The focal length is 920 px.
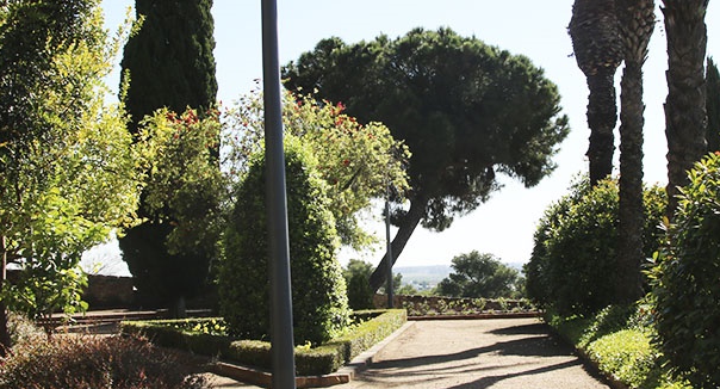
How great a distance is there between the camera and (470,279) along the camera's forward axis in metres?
45.7

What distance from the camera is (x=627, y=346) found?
472 inches

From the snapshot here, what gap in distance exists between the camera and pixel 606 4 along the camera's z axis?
2385 cm

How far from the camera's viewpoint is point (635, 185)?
16200 millimetres

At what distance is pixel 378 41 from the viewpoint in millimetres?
37173

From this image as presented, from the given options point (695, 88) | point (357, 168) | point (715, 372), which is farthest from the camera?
point (357, 168)

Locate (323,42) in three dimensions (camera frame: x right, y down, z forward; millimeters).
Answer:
(-1462, -6178, 37431)

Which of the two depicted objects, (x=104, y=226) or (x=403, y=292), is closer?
(x=104, y=226)

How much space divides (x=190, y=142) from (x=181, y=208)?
61.7 inches

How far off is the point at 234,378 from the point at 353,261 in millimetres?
20474

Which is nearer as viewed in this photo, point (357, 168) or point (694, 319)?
point (694, 319)

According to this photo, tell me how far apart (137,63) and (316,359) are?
1538 centimetres

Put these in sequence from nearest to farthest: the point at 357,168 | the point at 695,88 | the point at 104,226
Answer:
the point at 104,226 → the point at 695,88 → the point at 357,168

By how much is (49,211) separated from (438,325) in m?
16.4

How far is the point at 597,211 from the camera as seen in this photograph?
18.8 meters

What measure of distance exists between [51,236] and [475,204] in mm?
28894

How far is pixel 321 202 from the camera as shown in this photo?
15.1 meters

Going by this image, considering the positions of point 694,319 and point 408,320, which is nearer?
point 694,319

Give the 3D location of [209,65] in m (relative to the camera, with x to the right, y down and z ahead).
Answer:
(-4.24, -3.67, 26.36)

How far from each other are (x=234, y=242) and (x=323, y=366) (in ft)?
10.6

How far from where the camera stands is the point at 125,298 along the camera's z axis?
3131cm

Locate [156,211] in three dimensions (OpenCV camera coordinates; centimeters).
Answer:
(-554, 45, 2598)

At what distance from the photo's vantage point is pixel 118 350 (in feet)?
24.4
